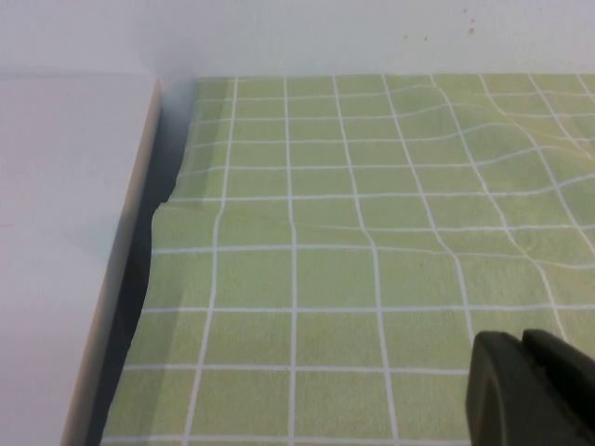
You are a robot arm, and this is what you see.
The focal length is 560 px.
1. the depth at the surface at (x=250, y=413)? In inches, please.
11.3 inches
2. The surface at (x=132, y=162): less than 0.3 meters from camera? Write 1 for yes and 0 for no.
0
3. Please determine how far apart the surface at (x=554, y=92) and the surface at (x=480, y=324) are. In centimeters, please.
32.3 centimeters
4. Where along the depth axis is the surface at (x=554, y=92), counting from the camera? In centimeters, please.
54.3 centimeters
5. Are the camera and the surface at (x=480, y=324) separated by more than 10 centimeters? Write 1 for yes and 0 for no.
1
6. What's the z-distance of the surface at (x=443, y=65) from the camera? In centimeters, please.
56.3 centimeters
